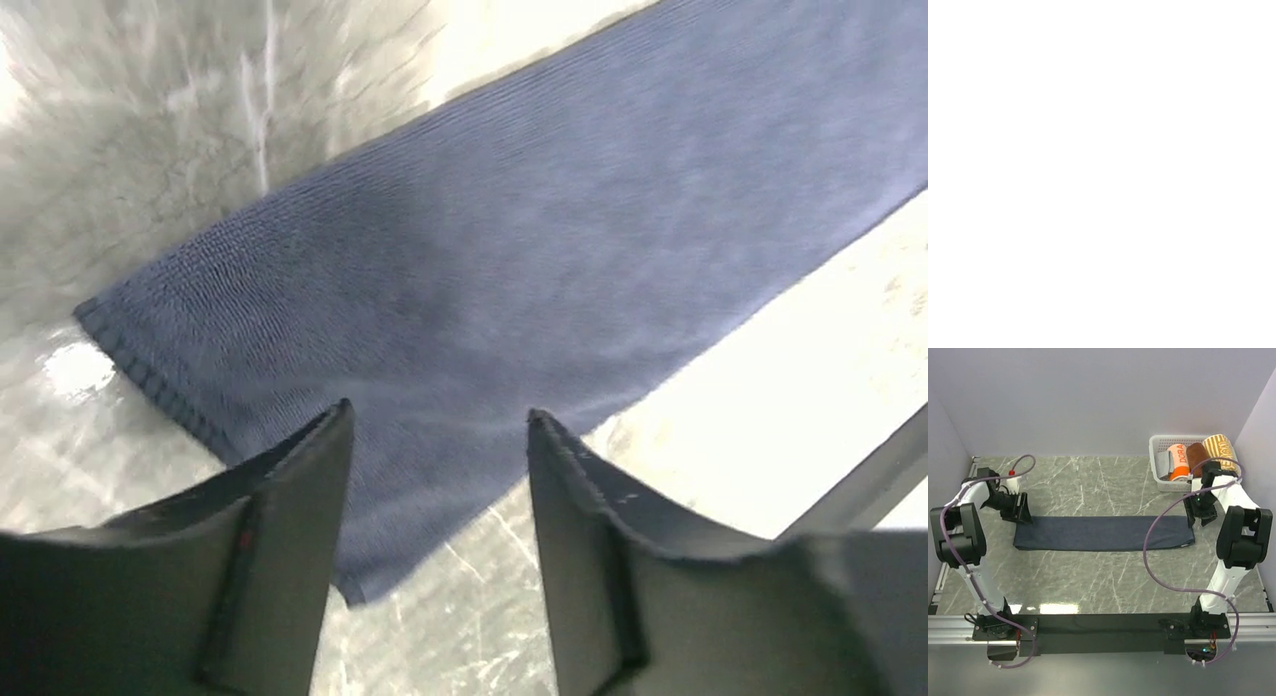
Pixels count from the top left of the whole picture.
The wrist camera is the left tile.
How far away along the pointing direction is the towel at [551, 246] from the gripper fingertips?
6.6 cm
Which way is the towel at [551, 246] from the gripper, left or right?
right
